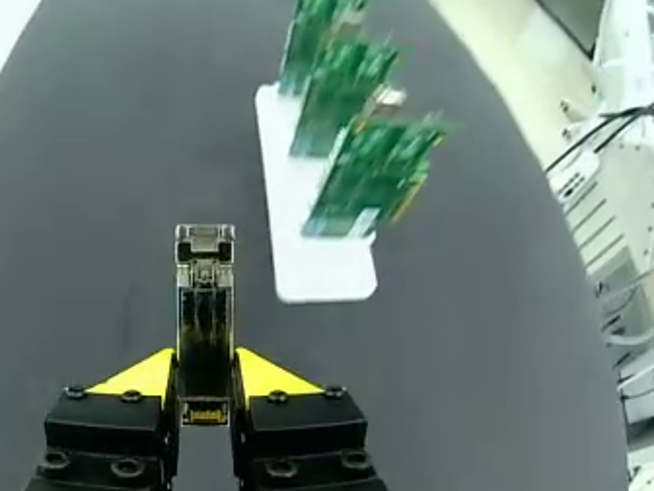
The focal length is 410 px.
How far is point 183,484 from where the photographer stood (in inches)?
8.70

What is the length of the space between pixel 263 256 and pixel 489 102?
16.87 inches

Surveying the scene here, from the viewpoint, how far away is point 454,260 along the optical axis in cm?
37.8

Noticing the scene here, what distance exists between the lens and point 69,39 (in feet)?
1.25

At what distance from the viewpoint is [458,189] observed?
0.43 meters

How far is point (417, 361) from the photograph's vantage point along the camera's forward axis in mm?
316

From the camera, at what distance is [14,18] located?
1.41 metres

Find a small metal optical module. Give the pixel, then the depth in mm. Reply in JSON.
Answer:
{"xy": [207, 312], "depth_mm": 114}

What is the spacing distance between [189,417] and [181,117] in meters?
0.33

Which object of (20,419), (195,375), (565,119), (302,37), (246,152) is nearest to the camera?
(195,375)

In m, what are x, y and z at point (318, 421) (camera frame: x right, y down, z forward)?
(0.000, 0.038, 0.084)

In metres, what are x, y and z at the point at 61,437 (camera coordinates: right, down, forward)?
(-0.052, 0.043, 0.067)

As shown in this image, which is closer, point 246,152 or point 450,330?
point 450,330

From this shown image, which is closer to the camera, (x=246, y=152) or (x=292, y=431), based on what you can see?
(x=292, y=431)

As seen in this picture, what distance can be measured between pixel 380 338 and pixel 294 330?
0.07m

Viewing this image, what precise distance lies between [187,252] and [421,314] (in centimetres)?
26.2

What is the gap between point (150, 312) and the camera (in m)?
0.27

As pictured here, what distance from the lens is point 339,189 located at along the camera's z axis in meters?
0.25
